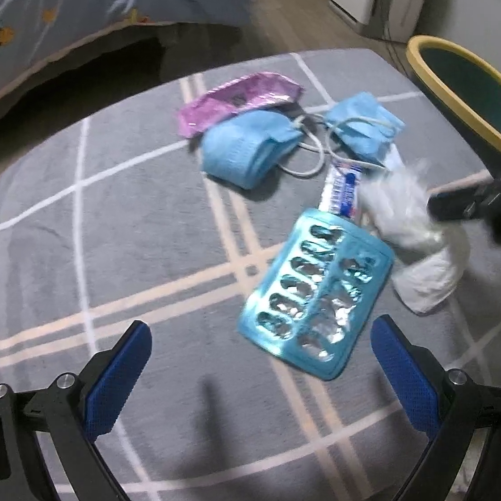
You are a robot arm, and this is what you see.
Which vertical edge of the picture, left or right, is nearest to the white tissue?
Right.

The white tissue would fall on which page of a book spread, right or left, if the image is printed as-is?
Right.

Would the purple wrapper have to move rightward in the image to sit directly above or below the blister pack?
Yes.

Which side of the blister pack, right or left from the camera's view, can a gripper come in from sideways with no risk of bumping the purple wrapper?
Right.

